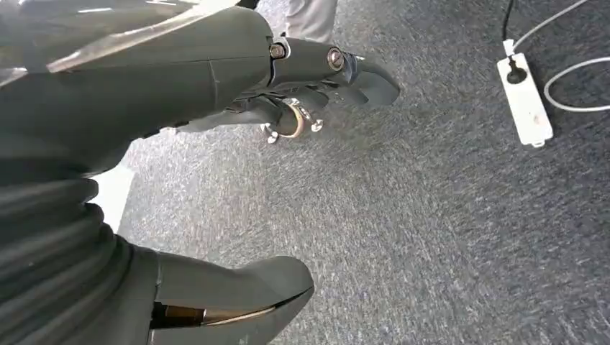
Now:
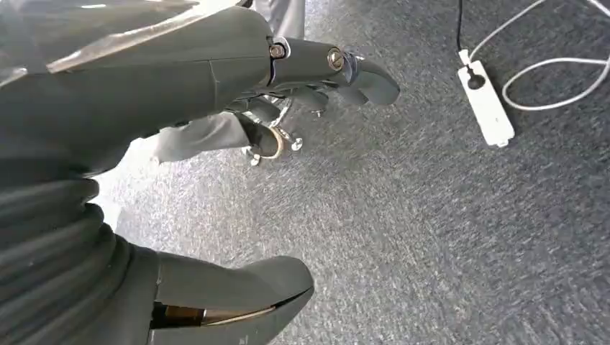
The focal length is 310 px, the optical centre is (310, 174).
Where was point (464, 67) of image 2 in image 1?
[506, 58]
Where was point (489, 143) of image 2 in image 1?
[523, 142]
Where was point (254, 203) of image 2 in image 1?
[268, 181]
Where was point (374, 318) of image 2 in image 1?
[381, 309]
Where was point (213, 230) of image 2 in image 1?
[224, 204]
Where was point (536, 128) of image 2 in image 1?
[579, 131]
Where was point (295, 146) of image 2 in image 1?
[314, 128]
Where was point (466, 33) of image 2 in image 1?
[510, 22]
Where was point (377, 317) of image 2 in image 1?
[384, 308]
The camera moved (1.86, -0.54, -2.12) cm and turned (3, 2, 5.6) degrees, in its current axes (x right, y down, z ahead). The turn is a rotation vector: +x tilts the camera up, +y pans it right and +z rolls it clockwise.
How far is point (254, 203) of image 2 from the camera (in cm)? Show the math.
Match in image 1: (268, 181)
Lens distortion: small
Without the rotation = (268, 181) rotated by (-3, -2, -5.6) degrees = (258, 202)
Shift in x = 258 − 254 = 4 px, too small to triangulate
Depth by eye ≈ 104.3 cm
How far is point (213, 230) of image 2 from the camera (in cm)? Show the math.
Match in image 1: (224, 204)
Lens distortion: small
Without the rotation = (224, 204) rotated by (-3, -2, -5.6) degrees = (216, 230)
Shift in x = 216 − 213 = 3 px, too small to triangulate
Depth by eye ≈ 113.2 cm
